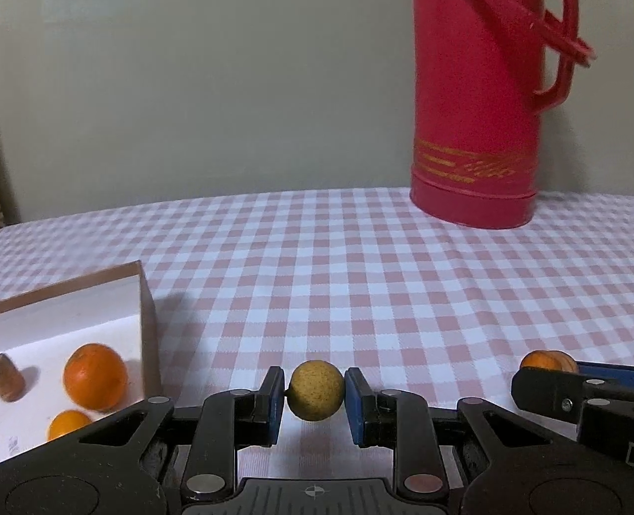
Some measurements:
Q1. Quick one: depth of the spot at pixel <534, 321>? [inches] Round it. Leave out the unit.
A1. 9

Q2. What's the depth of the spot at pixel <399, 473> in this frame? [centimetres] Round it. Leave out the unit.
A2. 6

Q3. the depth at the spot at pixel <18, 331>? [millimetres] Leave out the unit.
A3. 223

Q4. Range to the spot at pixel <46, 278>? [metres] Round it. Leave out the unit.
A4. 0.33

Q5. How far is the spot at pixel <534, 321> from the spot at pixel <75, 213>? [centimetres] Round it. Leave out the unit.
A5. 60

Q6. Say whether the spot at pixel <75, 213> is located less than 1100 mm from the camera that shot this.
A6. yes

